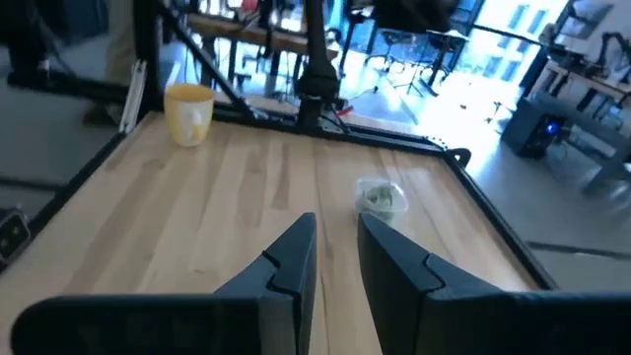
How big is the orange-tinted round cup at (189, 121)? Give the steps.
Actual span ≈ 11.9 cm
Edges: (189, 83), (189, 146)
Apparent span = 146 - 83 = 63 px
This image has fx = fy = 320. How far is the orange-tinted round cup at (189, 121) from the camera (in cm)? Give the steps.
Depth = focal length * actual span / apparent span = 320 * 11.9 / 63 = 60.4 cm
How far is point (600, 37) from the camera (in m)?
3.113
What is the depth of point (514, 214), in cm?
224.4
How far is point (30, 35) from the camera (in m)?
0.622
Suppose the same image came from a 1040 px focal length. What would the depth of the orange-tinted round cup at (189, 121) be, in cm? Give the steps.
Depth = focal length * actual span / apparent span = 1040 * 11.9 / 63 = 196.4 cm
